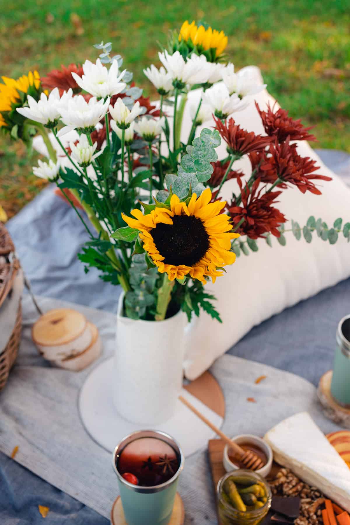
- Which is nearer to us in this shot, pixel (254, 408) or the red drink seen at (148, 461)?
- the red drink seen at (148, 461)
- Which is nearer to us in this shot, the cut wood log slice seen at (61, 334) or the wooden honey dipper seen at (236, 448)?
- the wooden honey dipper
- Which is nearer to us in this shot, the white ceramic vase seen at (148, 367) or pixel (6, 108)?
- pixel (6, 108)
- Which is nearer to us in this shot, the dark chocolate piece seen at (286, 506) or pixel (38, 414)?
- the dark chocolate piece seen at (286, 506)
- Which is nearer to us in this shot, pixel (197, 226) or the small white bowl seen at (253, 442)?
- pixel (197, 226)
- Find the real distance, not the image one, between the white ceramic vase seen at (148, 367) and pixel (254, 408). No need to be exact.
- 23 cm
